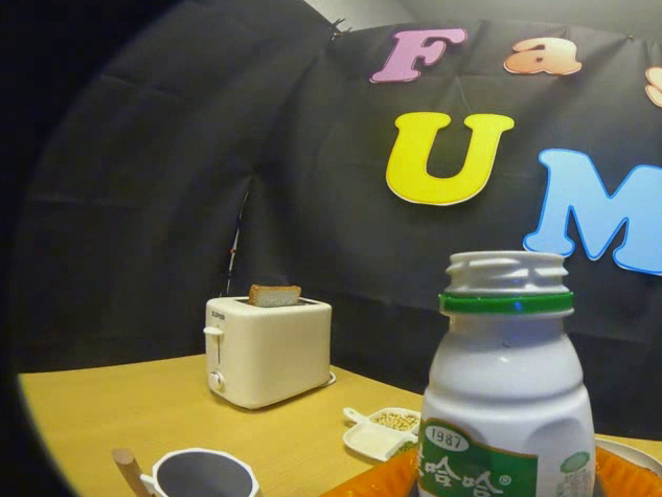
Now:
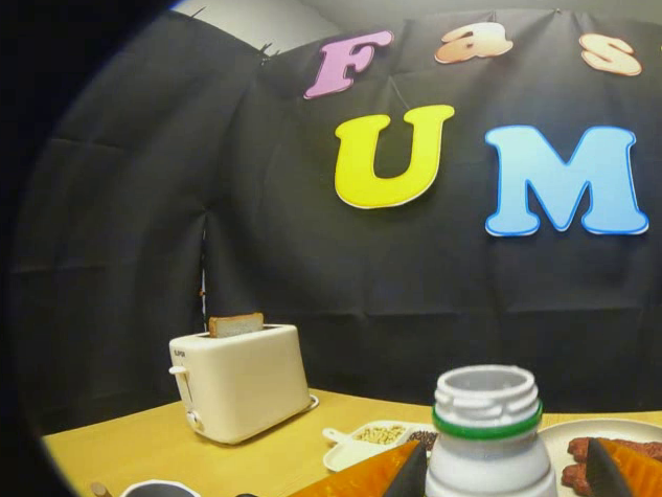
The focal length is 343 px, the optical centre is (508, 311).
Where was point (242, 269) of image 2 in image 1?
[279, 237]
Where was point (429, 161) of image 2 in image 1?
[481, 168]
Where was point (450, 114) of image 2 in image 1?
[509, 126]
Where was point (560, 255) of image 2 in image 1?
[585, 283]
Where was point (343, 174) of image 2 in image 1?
[396, 164]
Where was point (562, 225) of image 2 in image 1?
[594, 254]
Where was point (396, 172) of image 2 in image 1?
[448, 173]
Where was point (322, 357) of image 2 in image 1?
[345, 336]
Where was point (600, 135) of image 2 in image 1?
[647, 173]
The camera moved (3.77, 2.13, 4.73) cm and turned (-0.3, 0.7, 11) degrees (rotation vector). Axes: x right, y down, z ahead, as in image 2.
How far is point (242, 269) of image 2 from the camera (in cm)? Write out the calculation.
Match in image 1: (279, 237)
Lens distortion: too large to triangulate
Depth by eye ≈ 72.0 cm
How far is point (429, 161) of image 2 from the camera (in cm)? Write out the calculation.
Match in image 1: (481, 168)
Lens distortion: too large to triangulate
Depth by eye ≈ 67.5 cm
